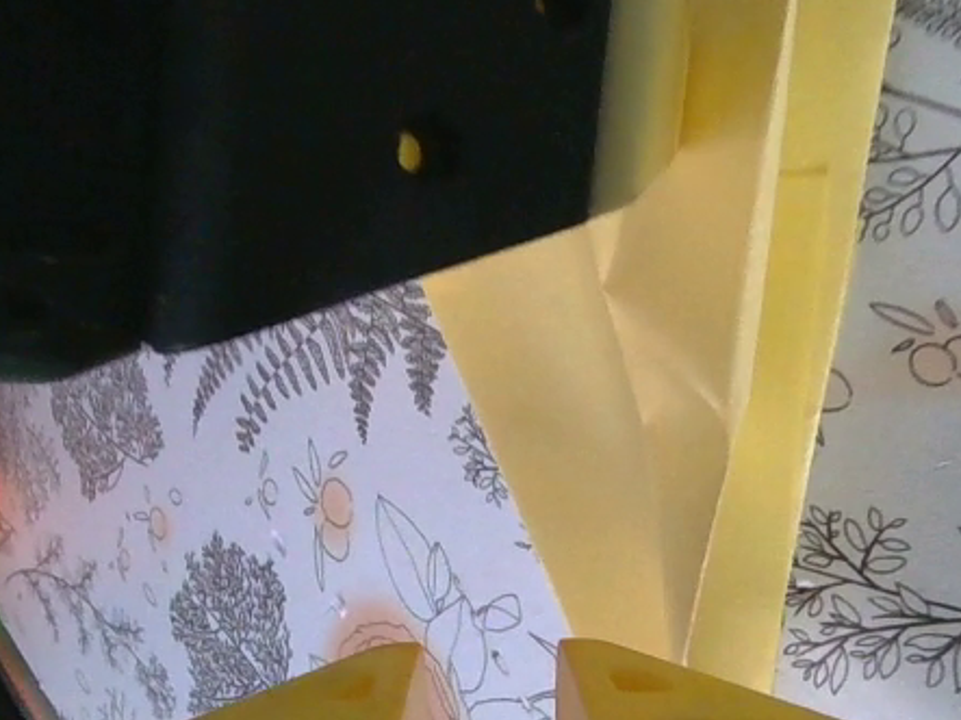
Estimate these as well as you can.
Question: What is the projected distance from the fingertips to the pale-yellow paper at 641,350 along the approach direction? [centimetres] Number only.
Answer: 4.2

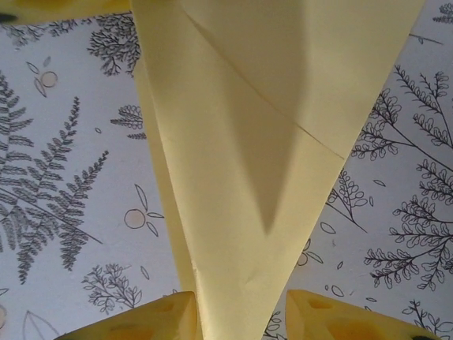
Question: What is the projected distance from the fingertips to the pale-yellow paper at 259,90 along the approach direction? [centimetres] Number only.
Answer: 6.2

